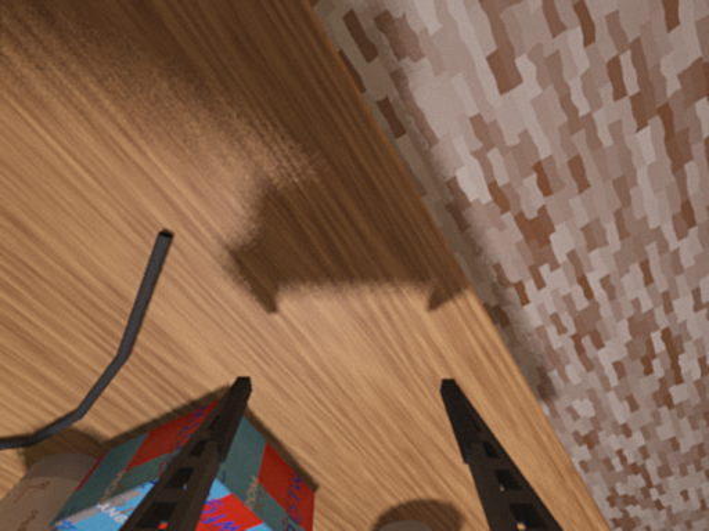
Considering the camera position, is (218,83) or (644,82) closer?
(218,83)

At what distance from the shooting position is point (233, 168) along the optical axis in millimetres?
137

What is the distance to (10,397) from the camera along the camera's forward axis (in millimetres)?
177

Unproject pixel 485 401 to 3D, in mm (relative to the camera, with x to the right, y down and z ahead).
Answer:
(83, 87, 197)

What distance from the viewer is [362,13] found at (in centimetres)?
72.6

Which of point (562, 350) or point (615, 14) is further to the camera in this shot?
point (562, 350)

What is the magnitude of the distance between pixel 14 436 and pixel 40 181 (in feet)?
0.54

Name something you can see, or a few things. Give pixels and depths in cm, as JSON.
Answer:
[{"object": "box", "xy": [233, 499], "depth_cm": 15.7}]

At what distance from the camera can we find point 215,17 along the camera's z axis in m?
0.12

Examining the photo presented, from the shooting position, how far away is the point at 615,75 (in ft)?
2.63

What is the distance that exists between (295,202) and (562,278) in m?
1.13

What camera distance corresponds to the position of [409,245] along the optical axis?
0.507 feet

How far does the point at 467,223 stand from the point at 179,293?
0.90 m

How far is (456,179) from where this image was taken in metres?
0.88

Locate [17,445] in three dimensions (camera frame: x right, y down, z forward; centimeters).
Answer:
(-19.9, 10.7, 18.3)

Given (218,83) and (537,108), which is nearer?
(218,83)

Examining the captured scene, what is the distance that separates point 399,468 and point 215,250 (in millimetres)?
190

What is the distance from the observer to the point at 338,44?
2.451 feet
